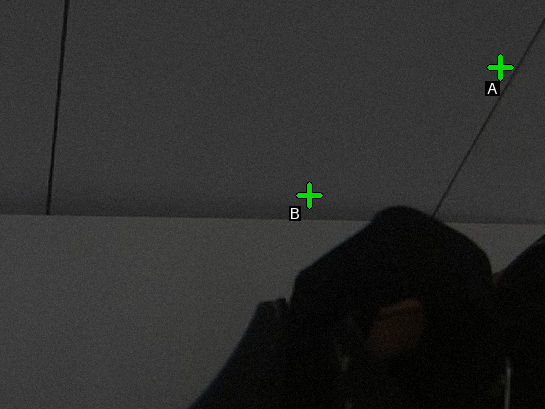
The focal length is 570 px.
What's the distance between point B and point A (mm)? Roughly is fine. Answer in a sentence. The distance separating point B and point A is roughly 194 mm.
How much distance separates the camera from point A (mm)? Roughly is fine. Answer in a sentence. Judging by eye, point A is 463 mm from the camera.
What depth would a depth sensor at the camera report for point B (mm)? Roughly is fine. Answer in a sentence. The z-distance from the camera to point B is 518 mm.
